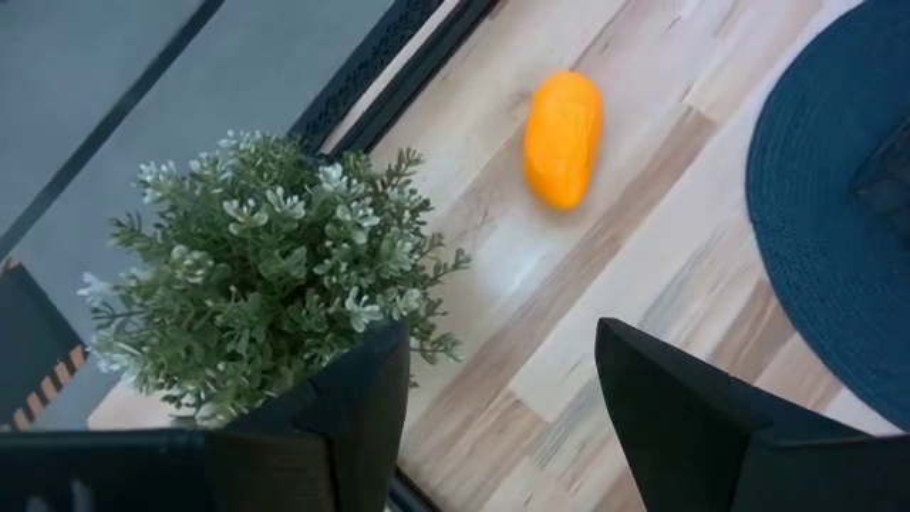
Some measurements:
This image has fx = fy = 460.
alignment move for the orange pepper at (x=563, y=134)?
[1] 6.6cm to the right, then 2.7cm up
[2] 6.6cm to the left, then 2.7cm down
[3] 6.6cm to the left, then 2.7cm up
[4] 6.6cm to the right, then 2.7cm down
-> 1
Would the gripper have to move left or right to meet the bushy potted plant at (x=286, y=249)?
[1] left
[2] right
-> 1
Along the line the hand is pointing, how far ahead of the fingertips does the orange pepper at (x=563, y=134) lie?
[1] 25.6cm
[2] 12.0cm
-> 1
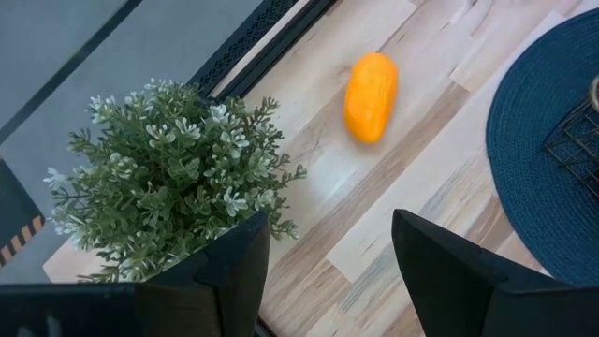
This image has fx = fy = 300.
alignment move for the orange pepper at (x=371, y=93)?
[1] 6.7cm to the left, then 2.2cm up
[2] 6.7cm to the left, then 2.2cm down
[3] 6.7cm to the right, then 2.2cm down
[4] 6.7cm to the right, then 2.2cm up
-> 4
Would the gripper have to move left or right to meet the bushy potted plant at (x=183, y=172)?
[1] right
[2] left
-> 2
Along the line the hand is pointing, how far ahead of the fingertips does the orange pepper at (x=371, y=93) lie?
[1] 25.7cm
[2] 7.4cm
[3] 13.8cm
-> 1
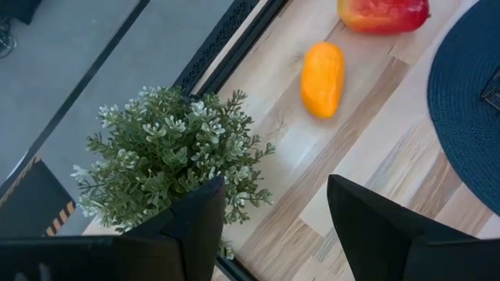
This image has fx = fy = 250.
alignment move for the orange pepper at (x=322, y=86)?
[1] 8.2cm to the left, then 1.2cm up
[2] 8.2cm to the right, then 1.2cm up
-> 2
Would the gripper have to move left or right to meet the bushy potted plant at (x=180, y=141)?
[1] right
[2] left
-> 2
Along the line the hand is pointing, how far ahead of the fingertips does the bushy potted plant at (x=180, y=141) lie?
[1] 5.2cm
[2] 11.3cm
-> 2
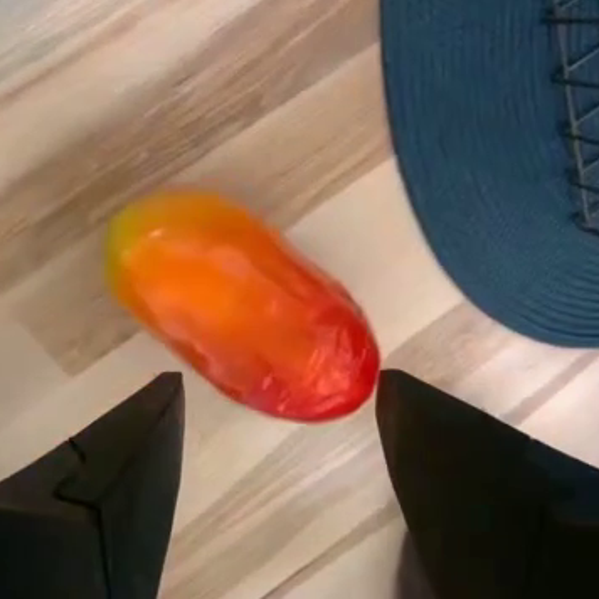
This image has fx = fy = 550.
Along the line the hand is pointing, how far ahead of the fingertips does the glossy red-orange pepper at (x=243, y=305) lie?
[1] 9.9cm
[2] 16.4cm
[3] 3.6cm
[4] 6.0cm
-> 4
